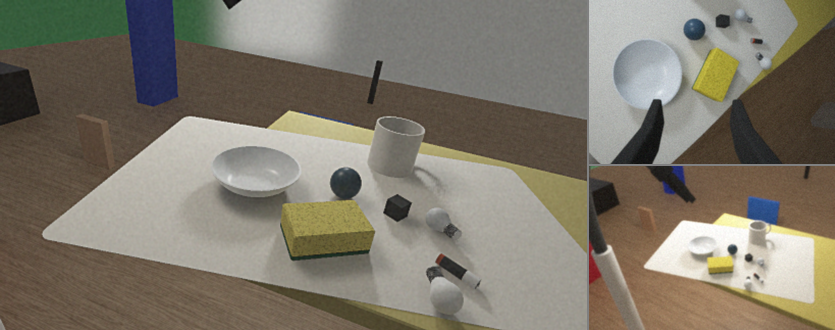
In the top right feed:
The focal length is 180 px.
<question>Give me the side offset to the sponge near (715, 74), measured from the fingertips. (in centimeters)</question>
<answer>That's 3.9 cm to the right.</answer>
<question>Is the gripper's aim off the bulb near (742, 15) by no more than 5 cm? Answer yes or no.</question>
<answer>no</answer>
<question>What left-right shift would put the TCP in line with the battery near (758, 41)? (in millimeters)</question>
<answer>I'd say 161 mm to the right.</answer>
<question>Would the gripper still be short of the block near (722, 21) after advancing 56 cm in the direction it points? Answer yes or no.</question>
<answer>no</answer>
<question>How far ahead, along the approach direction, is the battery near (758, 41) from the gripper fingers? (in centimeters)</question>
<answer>The battery near (758, 41): 34.5 cm.</answer>
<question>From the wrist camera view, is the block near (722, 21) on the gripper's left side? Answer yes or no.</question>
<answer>no</answer>
